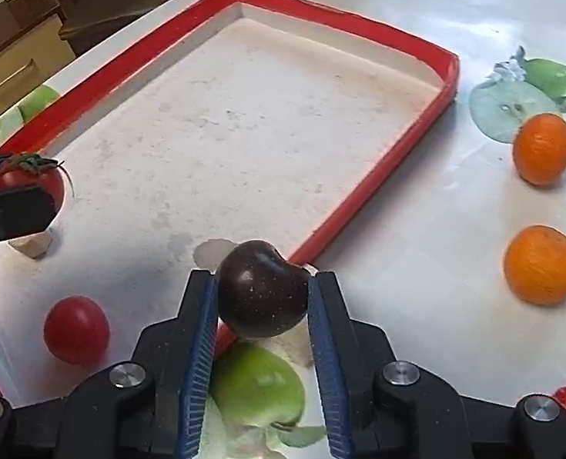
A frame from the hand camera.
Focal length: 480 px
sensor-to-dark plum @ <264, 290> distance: 0.125 meters
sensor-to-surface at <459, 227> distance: 0.221 meters
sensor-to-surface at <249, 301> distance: 0.125 meters
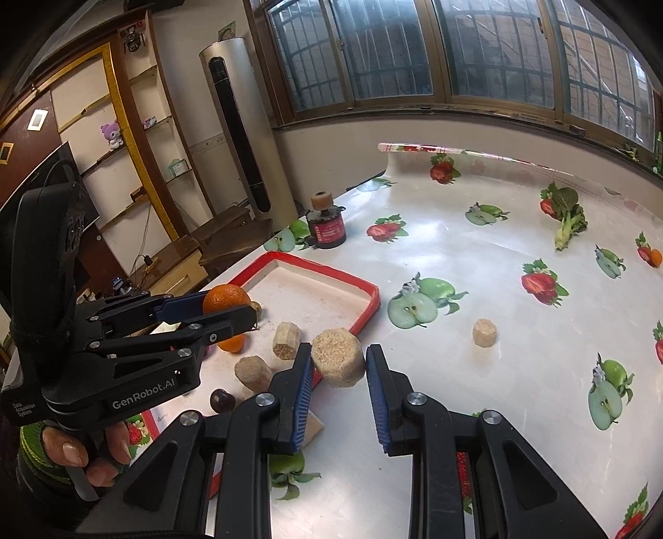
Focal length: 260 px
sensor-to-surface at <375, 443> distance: 0.189 meters
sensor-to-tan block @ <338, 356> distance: 0.111 meters
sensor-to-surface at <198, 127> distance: 1.576 meters
